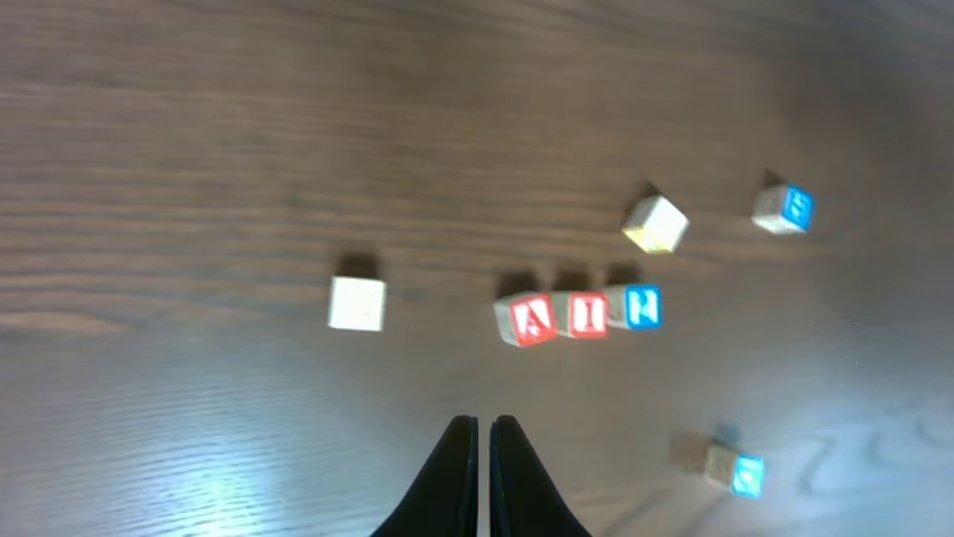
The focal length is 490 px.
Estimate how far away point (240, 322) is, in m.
0.298
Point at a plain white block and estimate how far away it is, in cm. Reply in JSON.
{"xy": [355, 313], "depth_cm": 29.1}
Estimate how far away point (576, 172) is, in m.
0.375
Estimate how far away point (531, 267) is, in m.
0.361
